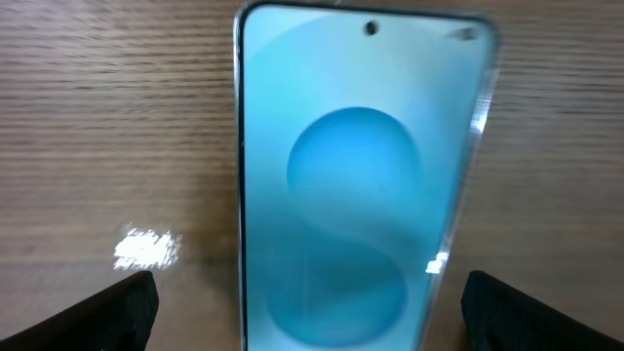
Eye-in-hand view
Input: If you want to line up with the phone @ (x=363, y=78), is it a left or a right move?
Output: Right.
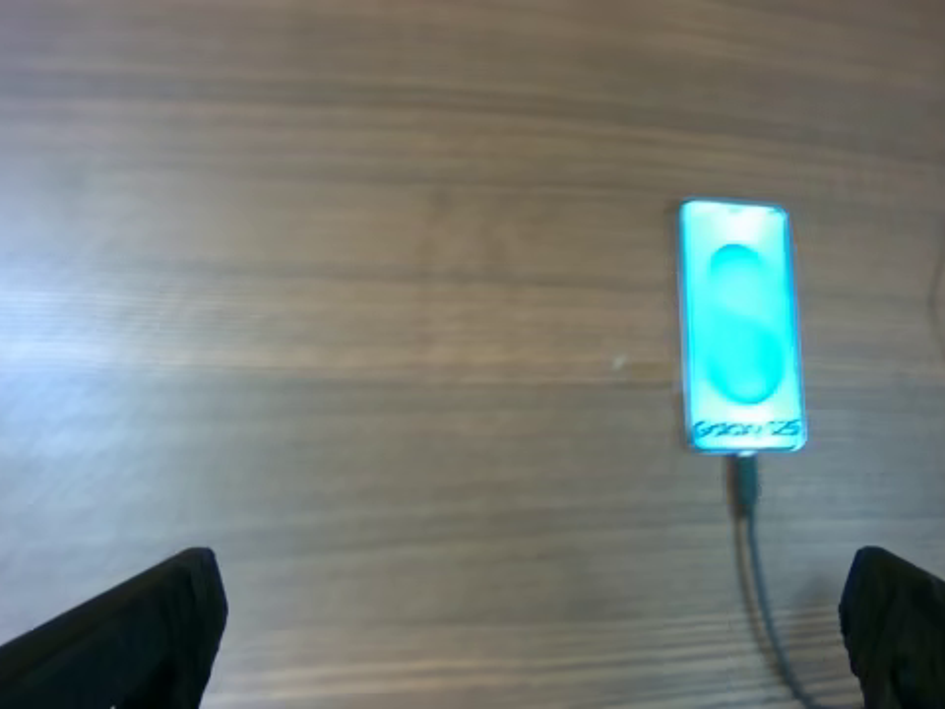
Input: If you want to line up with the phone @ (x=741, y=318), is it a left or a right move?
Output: Right.
